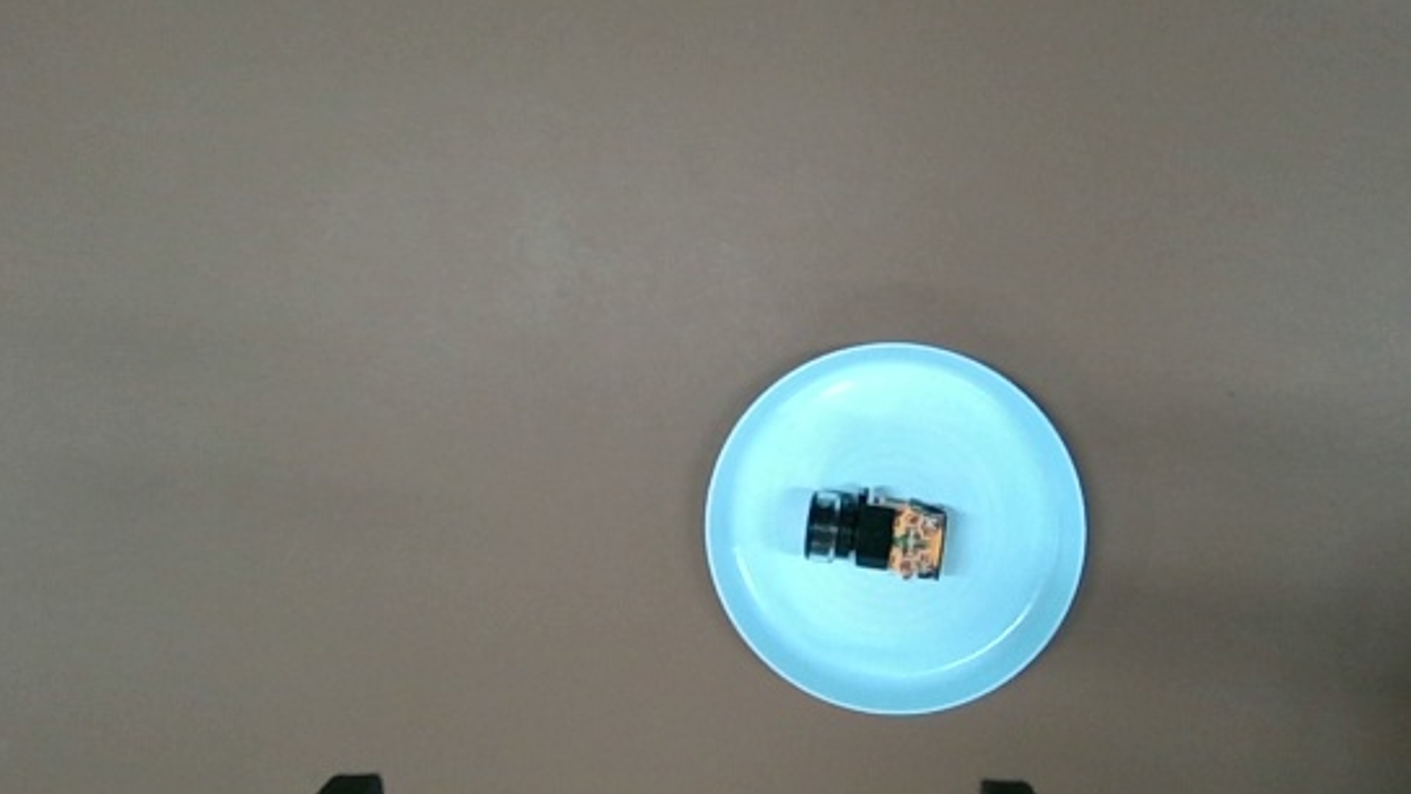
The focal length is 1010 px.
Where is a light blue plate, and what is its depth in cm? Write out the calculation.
Pixel: (906, 419)
Edges: (706, 528), (1082, 528)
Size in the image = 1082 - 706 = 376 px
True size: about 18.5 cm
Distance = focal length * true size / size in the image = 1010 * 18.5 / 376 = 49.7 cm
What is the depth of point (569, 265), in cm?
53.0
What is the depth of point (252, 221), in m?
0.560
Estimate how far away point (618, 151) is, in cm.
51.8
